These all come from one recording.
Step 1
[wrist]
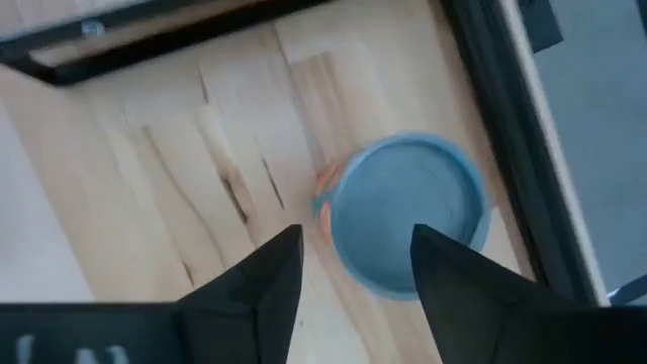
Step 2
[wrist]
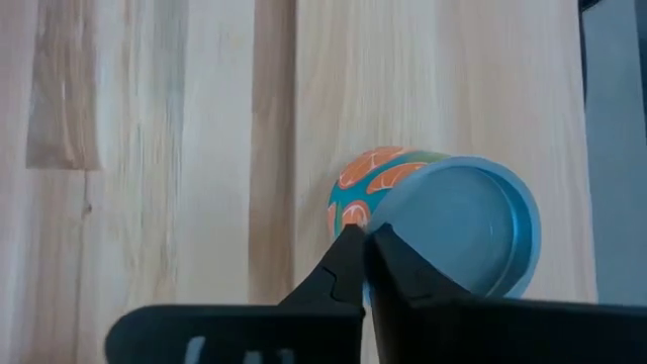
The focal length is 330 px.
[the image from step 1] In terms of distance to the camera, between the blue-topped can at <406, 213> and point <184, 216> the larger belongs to point <184, 216>.
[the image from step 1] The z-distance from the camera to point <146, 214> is 0.17 m.
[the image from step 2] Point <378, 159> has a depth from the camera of 0.14 m.
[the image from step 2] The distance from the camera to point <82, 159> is 0.20 m.
